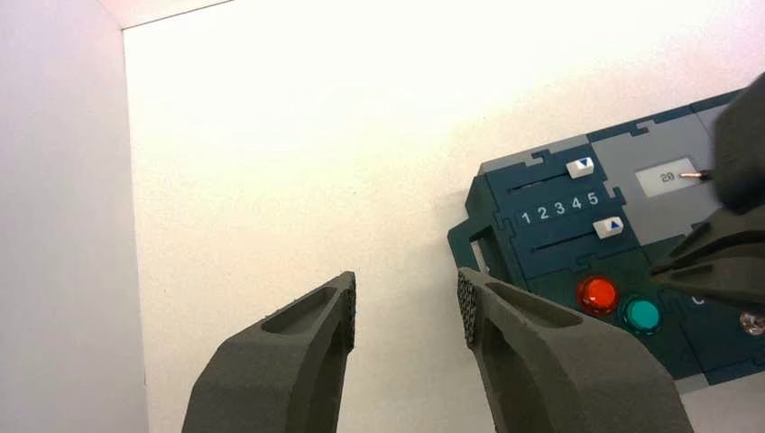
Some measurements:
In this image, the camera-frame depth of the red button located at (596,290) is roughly 301 mm.
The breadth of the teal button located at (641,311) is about 25 mm.
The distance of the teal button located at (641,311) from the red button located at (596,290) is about 34 mm.
